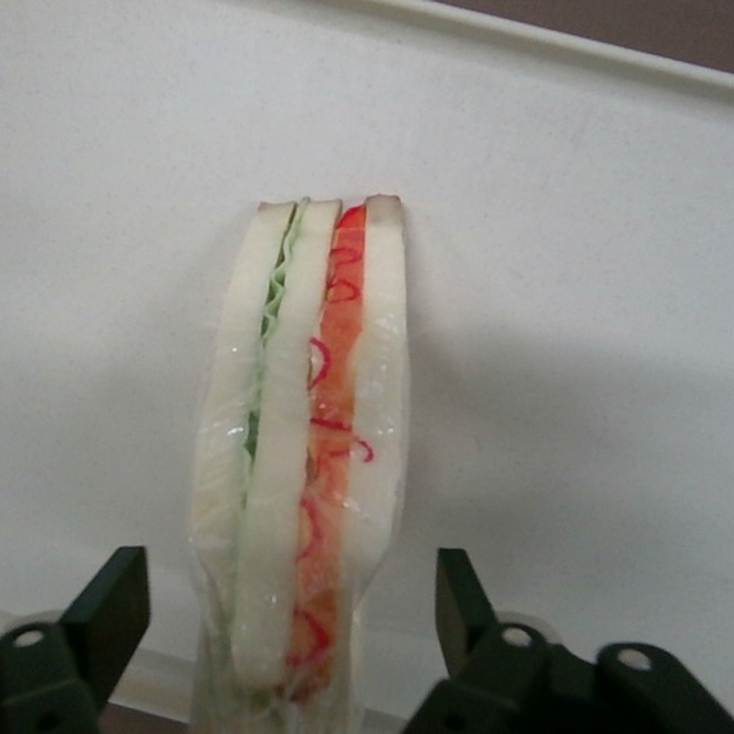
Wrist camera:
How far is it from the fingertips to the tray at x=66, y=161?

about 15.0 cm

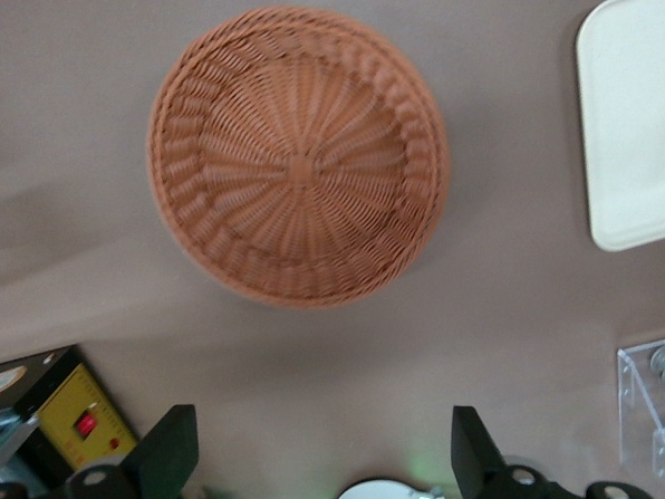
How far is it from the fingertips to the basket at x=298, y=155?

about 34.7 cm

